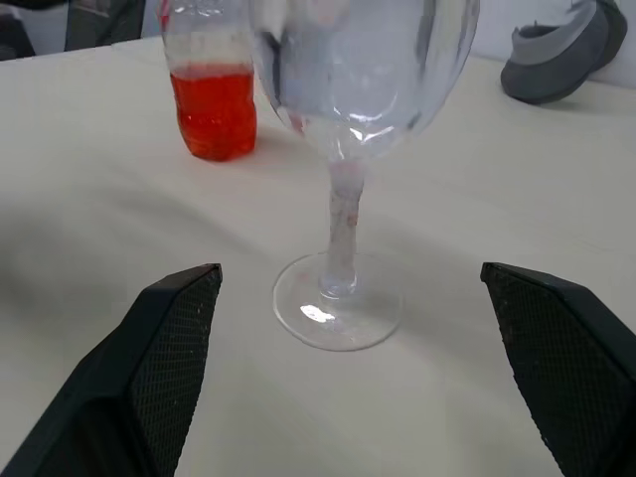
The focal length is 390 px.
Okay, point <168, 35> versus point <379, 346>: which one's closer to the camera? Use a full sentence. In this photo, of point <168, 35> and point <379, 346>, the one closer to the camera is point <379, 346>.
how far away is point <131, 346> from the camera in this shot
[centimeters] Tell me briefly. The camera sees point <131, 346> at a depth of 6.1 cm.
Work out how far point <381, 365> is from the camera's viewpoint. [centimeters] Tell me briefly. The z-distance from the camera to point <381, 365> is 18.4 cm.
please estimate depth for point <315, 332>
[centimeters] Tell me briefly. The camera depth at point <315, 332> is 19.8 cm.
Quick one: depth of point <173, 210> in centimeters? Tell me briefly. The distance between the lens and point <173, 210> is 28.5 cm.
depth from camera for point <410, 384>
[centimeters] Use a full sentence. From the look of it, point <410, 384> is 17.4 cm from the camera.
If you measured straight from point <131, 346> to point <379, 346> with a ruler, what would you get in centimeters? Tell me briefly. Going straight from point <131, 346> to point <379, 346> covers 14.9 cm.
